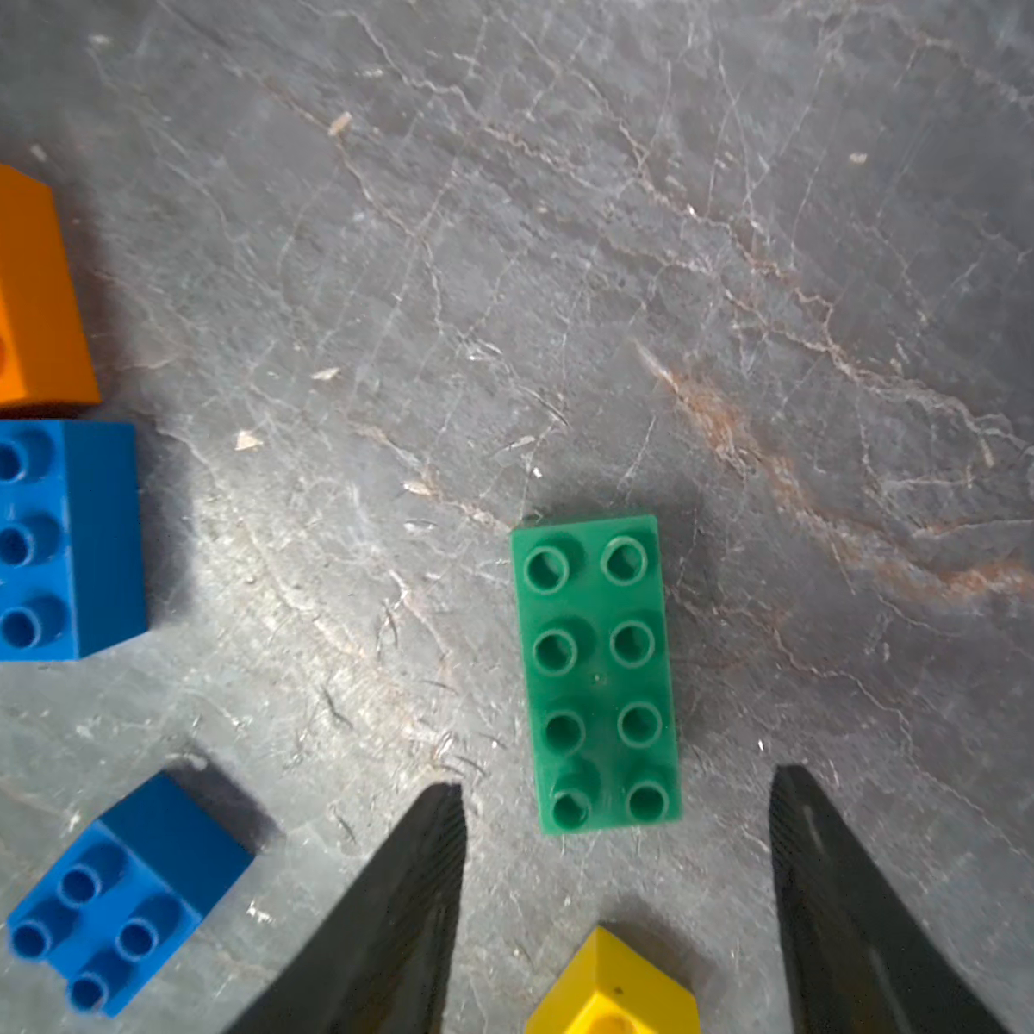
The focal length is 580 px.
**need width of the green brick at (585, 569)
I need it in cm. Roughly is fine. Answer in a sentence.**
In reality, the green brick at (585, 569) is 3 cm wide.

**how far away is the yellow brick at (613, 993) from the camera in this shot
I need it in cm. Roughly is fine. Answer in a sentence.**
Relative to the camera, the yellow brick at (613, 993) sits at a depth of 13 cm.

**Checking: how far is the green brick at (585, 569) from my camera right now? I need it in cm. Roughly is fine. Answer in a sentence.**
From the lens, the green brick at (585, 569) is about 12 cm away.

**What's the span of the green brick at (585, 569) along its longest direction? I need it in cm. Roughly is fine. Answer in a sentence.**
From one end to the other, the green brick at (585, 569) is roughly 6 cm.

